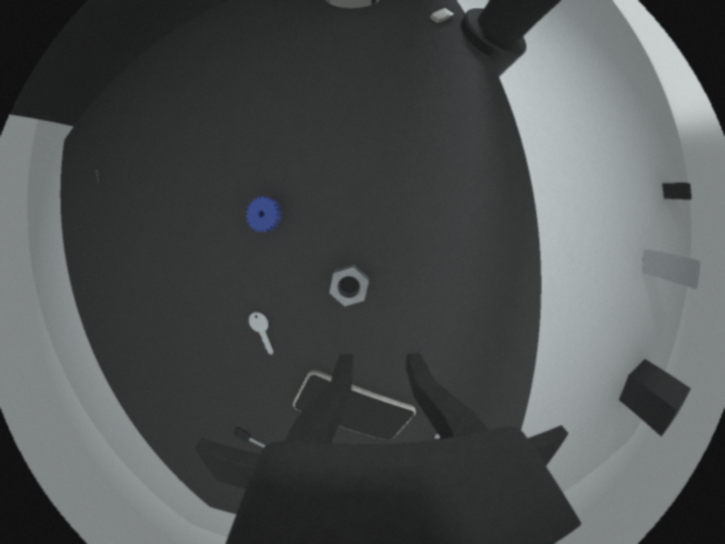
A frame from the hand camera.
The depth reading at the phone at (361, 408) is 253 mm.
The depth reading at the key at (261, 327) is 237 mm.
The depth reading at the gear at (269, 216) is 205 mm.
